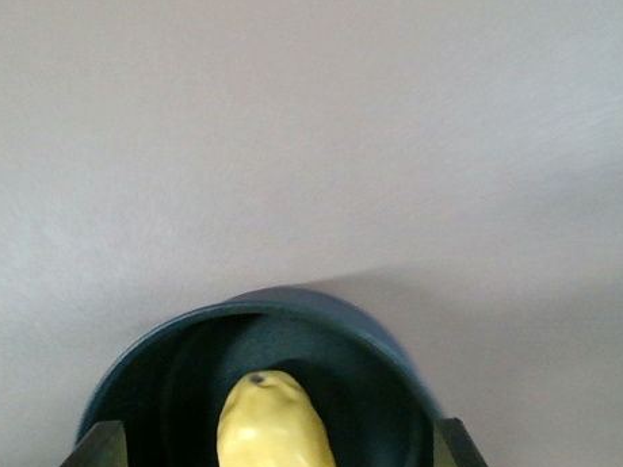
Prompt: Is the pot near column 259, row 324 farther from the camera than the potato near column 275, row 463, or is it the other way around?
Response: the pot

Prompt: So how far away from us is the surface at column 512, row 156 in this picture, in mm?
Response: 285 mm

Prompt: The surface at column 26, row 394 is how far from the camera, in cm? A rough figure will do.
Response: 33 cm

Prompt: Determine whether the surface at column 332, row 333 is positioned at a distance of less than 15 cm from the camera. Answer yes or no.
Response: no

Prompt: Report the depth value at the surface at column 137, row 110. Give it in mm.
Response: 309 mm

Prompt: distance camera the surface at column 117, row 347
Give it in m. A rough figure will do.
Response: 0.32 m

